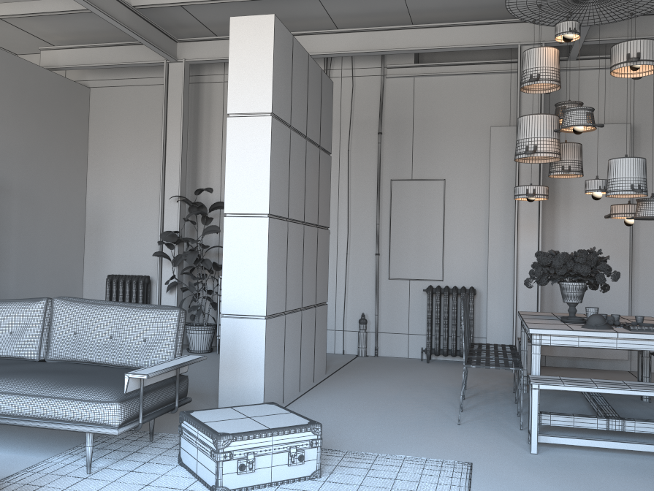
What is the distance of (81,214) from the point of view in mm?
9647

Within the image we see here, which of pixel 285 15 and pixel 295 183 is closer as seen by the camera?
pixel 295 183

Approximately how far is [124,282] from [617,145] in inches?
267

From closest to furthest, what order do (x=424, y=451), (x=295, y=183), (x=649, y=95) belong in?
(x=424, y=451), (x=295, y=183), (x=649, y=95)

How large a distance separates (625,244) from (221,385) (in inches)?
205

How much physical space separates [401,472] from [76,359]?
90.9 inches

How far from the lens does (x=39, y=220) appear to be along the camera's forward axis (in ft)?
28.7

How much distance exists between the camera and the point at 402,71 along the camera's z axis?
28.3 feet

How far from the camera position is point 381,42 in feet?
26.5

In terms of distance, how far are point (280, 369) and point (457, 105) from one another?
4577 millimetres

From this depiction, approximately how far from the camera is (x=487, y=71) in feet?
27.2

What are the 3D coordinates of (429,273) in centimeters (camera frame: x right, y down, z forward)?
(134, 37, 847)

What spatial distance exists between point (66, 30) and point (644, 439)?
8.47 m

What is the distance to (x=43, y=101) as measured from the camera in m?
8.78

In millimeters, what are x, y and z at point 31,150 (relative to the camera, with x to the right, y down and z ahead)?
(-3891, -1254, 8567)

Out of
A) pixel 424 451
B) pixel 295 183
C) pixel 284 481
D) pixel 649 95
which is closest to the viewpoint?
pixel 284 481

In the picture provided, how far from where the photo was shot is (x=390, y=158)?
8646mm

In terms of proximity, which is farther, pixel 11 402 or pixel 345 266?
pixel 345 266

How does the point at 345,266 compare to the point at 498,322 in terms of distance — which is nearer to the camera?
the point at 498,322

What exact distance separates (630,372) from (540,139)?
3656 mm

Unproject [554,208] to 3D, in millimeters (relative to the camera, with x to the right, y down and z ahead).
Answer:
(2806, -456, 7961)

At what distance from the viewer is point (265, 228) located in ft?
17.1

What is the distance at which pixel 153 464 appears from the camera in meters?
3.93
